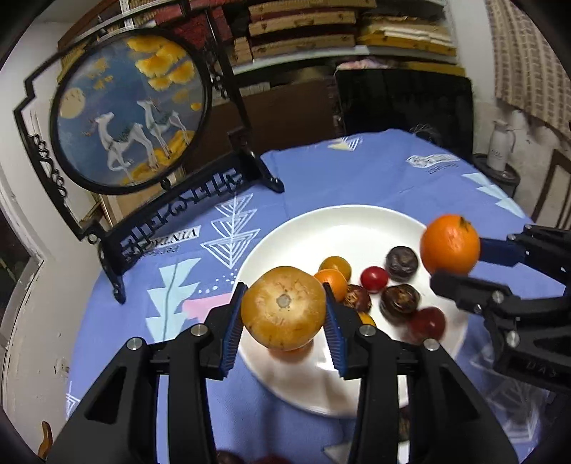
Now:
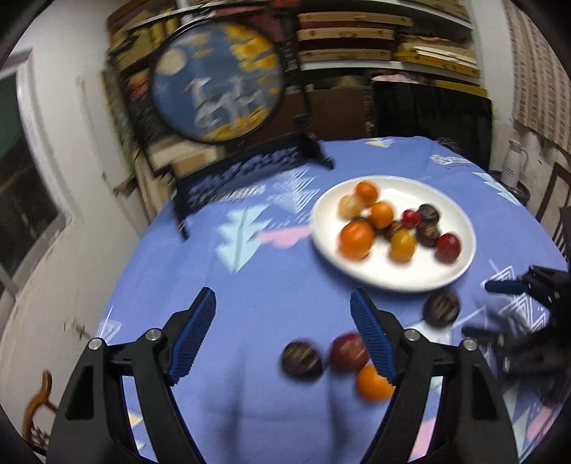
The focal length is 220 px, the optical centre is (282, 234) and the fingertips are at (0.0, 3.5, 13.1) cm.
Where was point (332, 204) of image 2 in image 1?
[269, 257]
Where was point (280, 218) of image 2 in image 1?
[209, 279]
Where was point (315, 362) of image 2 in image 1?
out of view
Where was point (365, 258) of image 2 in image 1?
[305, 353]
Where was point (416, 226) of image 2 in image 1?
[382, 291]
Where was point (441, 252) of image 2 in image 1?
[418, 335]
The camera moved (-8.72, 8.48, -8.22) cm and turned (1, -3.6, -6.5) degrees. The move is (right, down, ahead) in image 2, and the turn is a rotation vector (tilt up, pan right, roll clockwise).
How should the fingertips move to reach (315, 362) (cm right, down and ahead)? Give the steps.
Same point in image 1: out of view, so can't triangulate
Depth by eye ≈ 17.5 cm
Right of the camera ≈ 3.0 cm
Down from the camera ≈ 11.7 cm
From the fingertips = (right, down, depth) − fingertips = (3.0, 11.7, 17.5) − (0.0, 3.5, 13.1) = (3.0, 8.2, 4.4) cm
Between the fingers? no
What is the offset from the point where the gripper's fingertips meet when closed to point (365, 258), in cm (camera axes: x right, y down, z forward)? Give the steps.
Same point in image 1: (305, 353)
Lens distortion: too large to triangulate
Depth by eye ≈ 27.1 cm
Right of the camera ≈ 10.8 cm
Down from the camera ≈ 3.1 cm
From the fingertips = (right, down, depth) − fingertips = (10.8, 3.1, 27.1) − (0.0, 3.5, 13.1) = (10.8, -0.4, 14.0) cm
Between the fingers? no
